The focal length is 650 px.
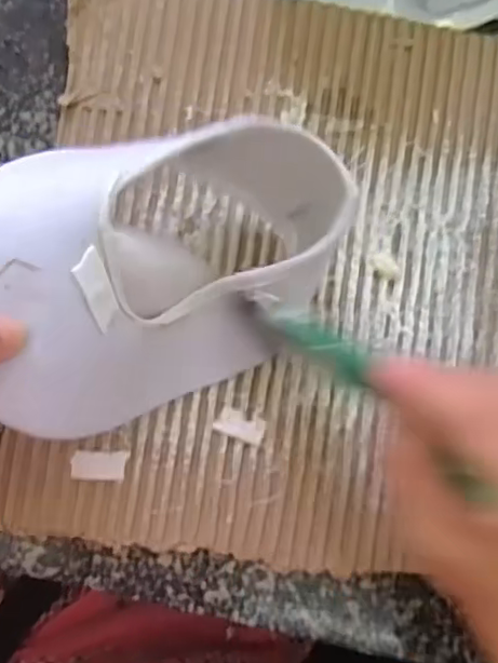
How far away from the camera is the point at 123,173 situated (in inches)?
9.50

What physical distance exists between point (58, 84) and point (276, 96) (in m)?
0.106

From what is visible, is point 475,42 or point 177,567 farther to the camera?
point 475,42

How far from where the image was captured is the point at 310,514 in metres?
0.308

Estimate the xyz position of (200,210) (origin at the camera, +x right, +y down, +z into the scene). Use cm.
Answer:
(-2.4, -5.8, 31.4)

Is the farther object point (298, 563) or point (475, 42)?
point (475, 42)

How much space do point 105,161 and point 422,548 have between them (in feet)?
0.603

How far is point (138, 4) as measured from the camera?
31.9 centimetres

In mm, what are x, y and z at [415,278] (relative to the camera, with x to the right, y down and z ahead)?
(81, -26, 328)

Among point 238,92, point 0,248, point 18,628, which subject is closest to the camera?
point 0,248

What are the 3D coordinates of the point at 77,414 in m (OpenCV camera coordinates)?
(-0.068, 0.033, 0.253)

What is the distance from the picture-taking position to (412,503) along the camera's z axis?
0.232 metres

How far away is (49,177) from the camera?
0.781ft

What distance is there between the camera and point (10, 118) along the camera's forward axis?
0.309 m

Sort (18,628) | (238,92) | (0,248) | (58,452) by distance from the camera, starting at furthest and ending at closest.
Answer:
1. (18,628)
2. (238,92)
3. (58,452)
4. (0,248)

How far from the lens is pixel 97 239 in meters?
0.237

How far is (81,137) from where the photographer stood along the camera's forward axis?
308mm

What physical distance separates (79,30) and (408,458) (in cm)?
24.8

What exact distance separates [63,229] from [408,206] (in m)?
0.178

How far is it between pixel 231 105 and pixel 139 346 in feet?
0.437

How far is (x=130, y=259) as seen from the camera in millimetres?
251

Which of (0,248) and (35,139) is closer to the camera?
(0,248)

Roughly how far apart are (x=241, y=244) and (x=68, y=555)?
165 mm
